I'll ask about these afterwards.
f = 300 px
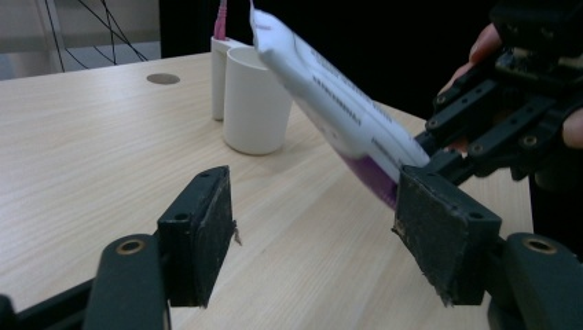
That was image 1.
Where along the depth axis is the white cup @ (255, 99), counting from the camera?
11.2 inches.
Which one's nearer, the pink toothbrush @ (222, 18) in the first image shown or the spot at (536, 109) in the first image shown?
The spot at (536, 109) in the first image shown.
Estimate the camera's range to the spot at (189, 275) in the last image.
2.8 inches.
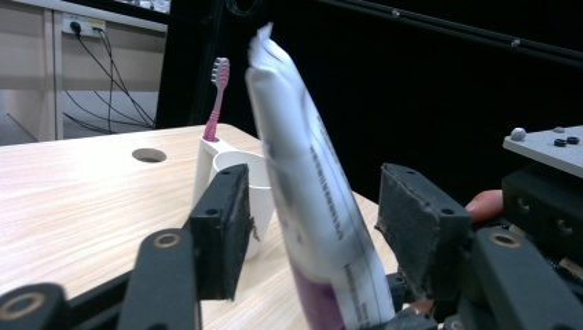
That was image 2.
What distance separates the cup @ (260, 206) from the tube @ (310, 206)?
7.6 inches.
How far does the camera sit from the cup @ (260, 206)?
11.1 inches.
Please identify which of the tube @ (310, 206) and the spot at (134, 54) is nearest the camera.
The tube @ (310, 206).
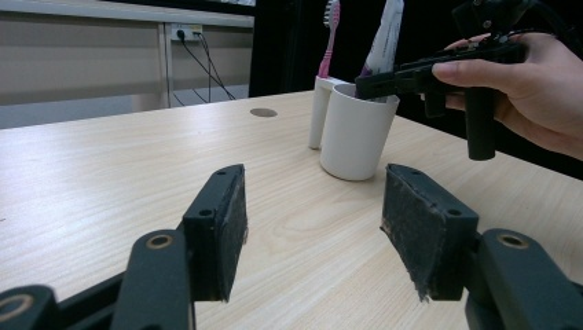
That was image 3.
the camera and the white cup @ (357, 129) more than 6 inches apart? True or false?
True.
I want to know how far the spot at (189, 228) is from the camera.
2.8 inches.
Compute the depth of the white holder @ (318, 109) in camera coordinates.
14.9 inches.
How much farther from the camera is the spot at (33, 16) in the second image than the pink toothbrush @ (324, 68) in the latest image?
30.4 inches.
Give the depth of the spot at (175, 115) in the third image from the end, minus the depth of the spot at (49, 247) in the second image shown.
4.3 inches.
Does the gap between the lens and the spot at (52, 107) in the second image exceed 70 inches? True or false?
False.
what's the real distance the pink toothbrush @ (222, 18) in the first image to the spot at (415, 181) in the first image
11.8 inches.
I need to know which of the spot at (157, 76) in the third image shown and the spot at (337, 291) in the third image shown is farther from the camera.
The spot at (157, 76) in the third image shown.
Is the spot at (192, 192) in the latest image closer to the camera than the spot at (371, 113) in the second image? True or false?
True.
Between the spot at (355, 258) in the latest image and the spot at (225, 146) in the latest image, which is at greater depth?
The spot at (225, 146) in the latest image.
